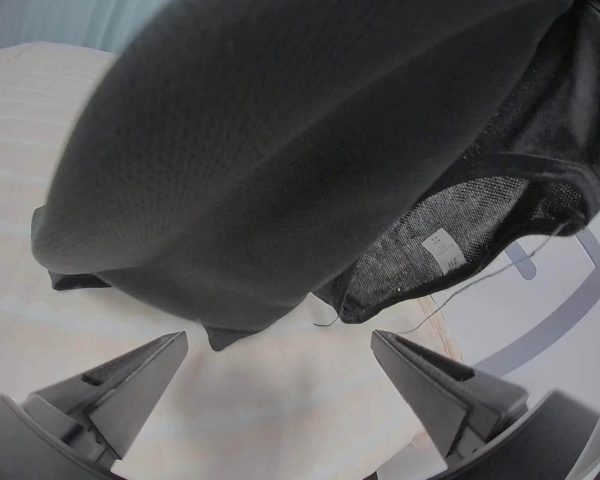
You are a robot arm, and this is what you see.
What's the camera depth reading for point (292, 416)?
13.7 cm
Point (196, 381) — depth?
11.8 cm
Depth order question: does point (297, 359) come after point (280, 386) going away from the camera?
yes
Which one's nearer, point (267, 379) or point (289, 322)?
point (267, 379)
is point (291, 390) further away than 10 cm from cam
yes
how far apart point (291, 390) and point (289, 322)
6.8 cm
